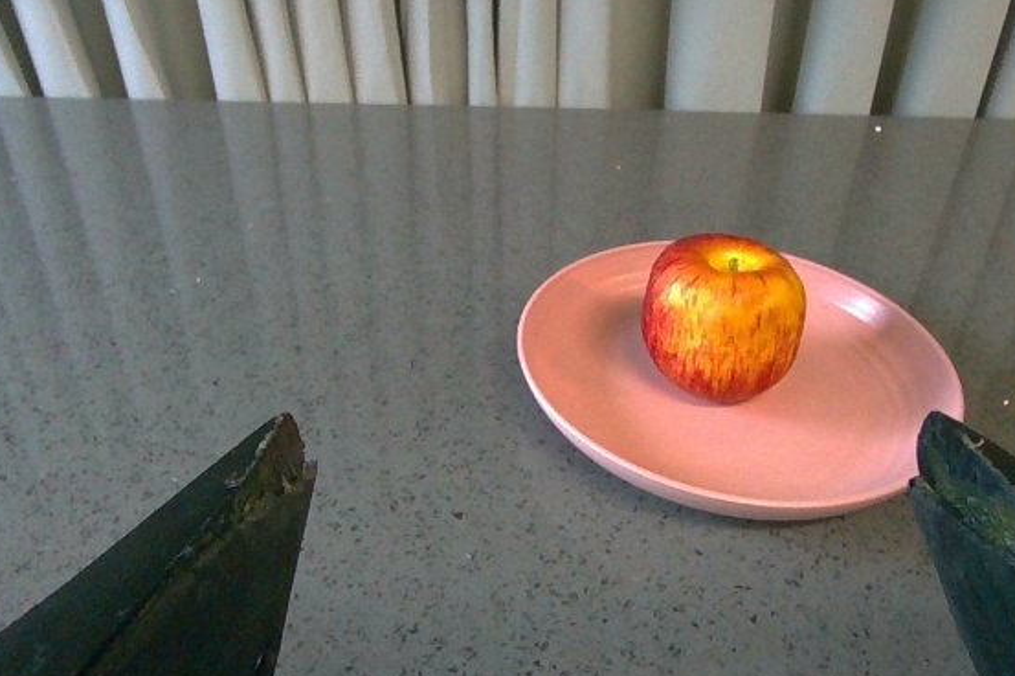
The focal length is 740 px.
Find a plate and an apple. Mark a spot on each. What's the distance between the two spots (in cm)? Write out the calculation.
Plate: at (819, 447), depth ≈ 31.1 cm
Apple: at (725, 296), depth ≈ 30.2 cm
Gap across the image ≈ 7.8 cm
Depth gap = 31.1 − 30.2 = 0.9 cm
Straight-line distance = √(gap across the image² + depth gap²) = √(7.8² + 0.9²) = 7.9 cm
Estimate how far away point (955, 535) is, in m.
0.09
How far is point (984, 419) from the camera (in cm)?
33.7
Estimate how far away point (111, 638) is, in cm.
6.2
